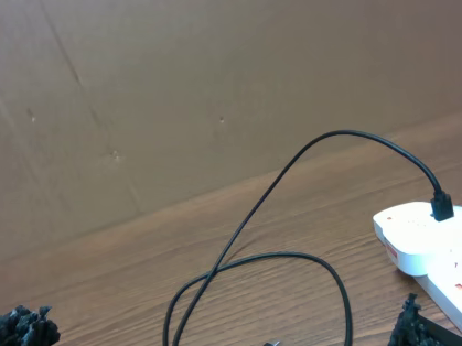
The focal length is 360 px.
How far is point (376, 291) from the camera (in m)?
0.323
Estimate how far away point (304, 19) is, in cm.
53.6
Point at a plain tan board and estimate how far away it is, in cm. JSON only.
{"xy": [219, 78], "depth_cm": 56.9}
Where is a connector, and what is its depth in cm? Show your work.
Location: (442, 207)
Edge pixels: (439, 192), (444, 219)
Size in the image = √((444 - 439)² + (219 - 192)²) = 27 px
Real size ≈ 2.2 cm
Depth = focal length × real size / size in the image = 360 × 2.2 / 27 = 29.3 cm
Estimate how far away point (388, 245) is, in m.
0.327
